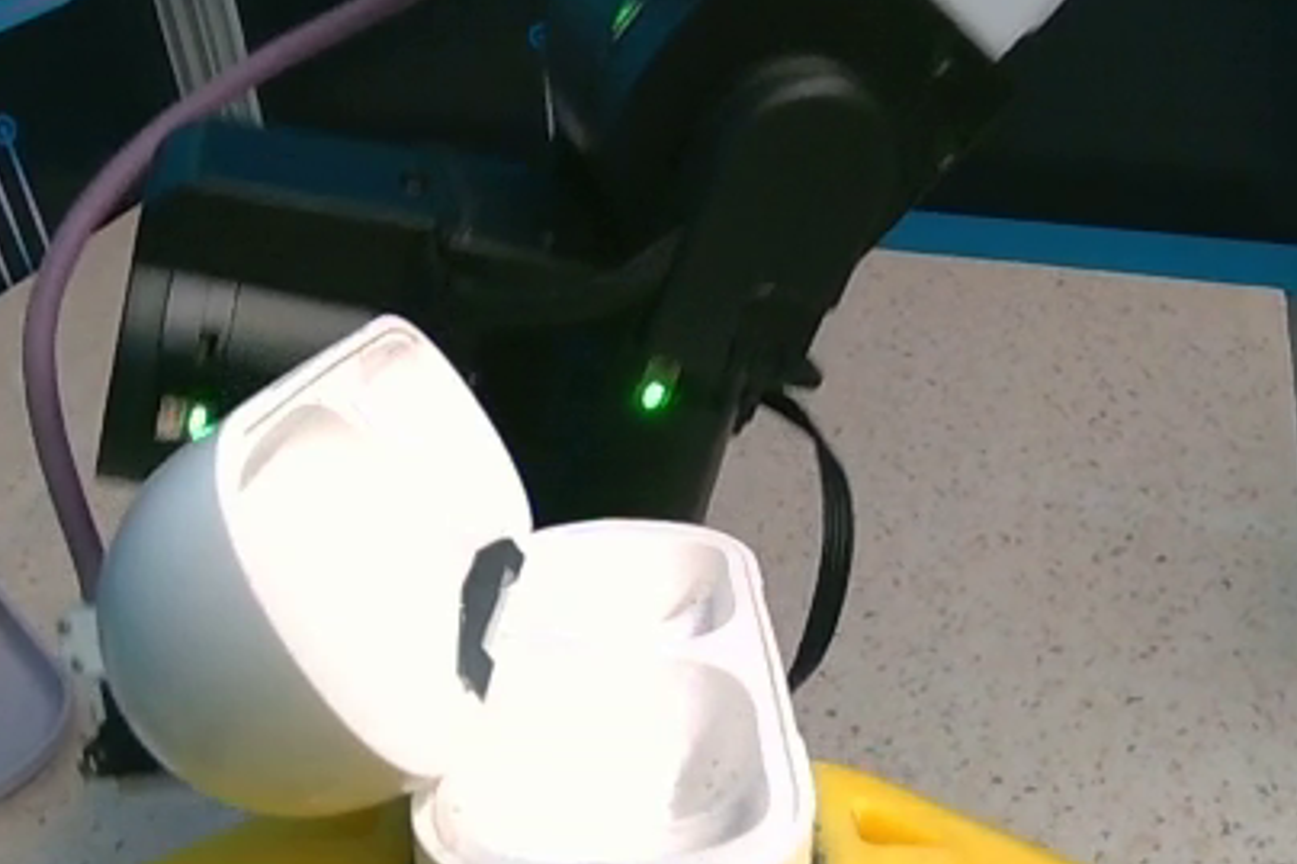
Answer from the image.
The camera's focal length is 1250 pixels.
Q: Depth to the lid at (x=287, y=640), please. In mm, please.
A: Maybe 55 millimeters.
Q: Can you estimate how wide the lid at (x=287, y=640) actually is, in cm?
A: Around 2 centimeters, I'd say.
